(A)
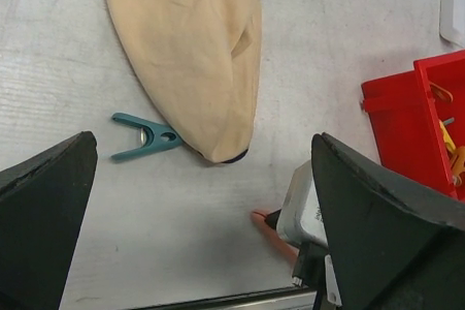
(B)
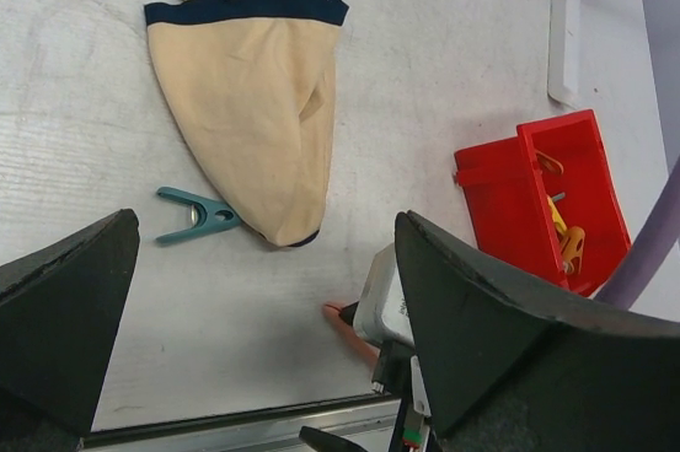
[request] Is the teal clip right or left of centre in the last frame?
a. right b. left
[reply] b.
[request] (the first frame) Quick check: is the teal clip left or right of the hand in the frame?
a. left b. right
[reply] a.
